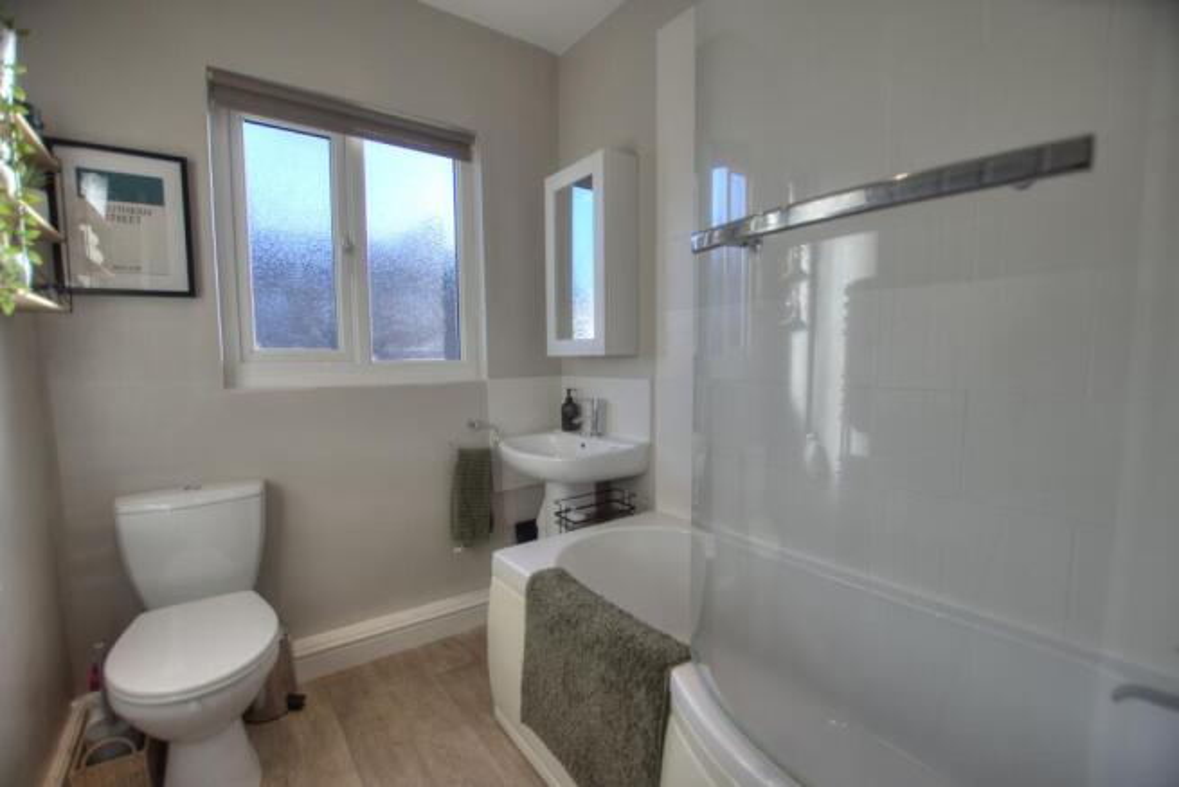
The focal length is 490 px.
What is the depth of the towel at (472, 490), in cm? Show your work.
Edge pixels: (472, 446), (472, 546)
Actual size ≈ 39.0 cm
Size in the image = 546 − 446 = 100 px
Distance from the camera = focal length × actual size / size in the image = 490 × 39.0 / 100 = 191.1 cm
